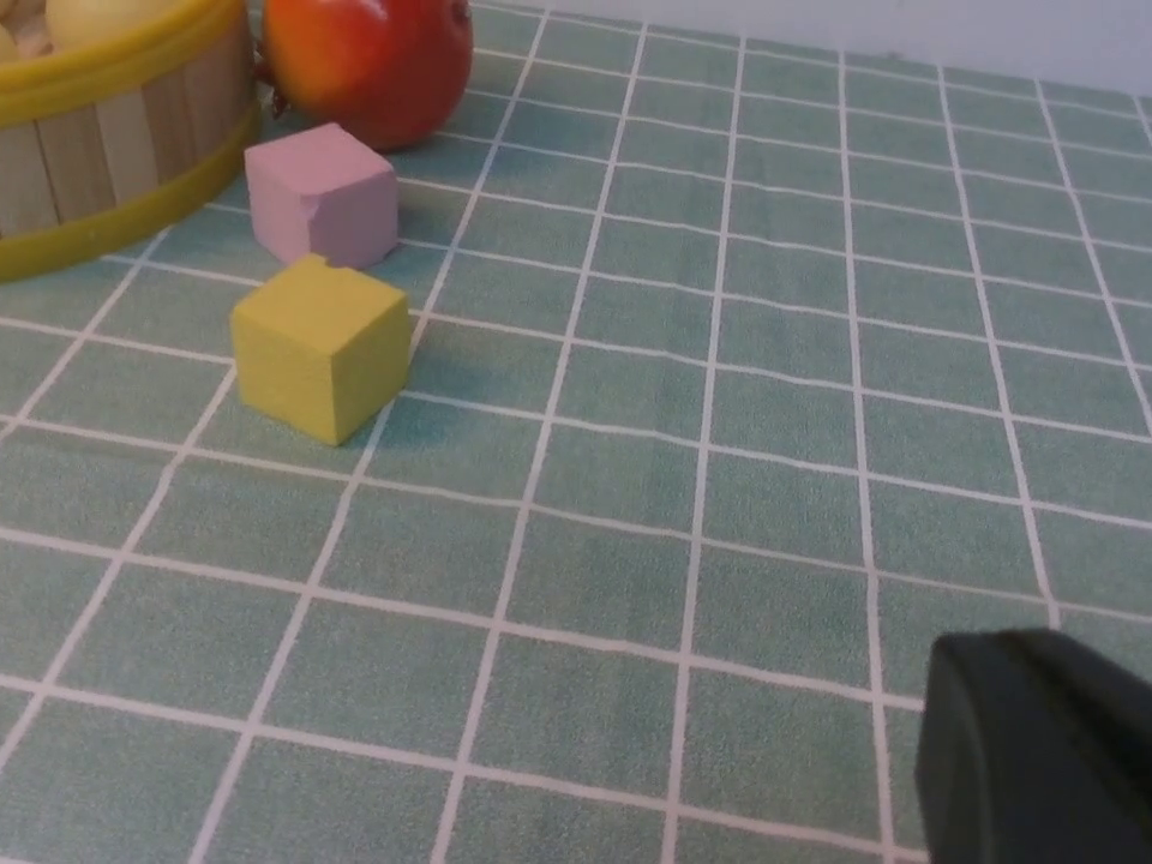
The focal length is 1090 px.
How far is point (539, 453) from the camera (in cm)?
32.4
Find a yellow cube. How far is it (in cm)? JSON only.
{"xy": [318, 325], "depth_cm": 29.9}
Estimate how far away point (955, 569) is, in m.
0.306
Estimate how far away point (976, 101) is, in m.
0.537
